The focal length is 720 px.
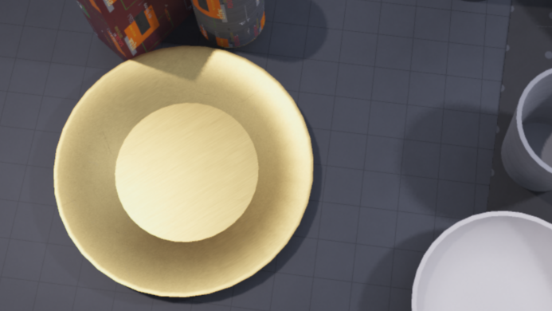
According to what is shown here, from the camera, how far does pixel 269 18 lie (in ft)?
1.86

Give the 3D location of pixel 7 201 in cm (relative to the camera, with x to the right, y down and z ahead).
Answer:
(-19.6, 3.4, 53.4)

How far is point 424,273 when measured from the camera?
48.4cm

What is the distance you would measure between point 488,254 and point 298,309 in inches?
5.51

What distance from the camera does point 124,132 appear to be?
0.54m

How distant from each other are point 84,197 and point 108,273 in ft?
0.19

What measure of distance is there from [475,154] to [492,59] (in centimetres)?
7.8

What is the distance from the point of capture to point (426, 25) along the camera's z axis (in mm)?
563

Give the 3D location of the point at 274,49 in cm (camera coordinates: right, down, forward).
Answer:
(-0.1, -8.2, 56.1)

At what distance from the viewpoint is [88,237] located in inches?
20.00

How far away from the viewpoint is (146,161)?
1.754 ft

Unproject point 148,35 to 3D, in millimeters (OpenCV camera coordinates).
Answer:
(-95, -89, 540)

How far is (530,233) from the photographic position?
492mm

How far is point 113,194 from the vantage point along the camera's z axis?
0.53m

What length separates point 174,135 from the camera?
539mm
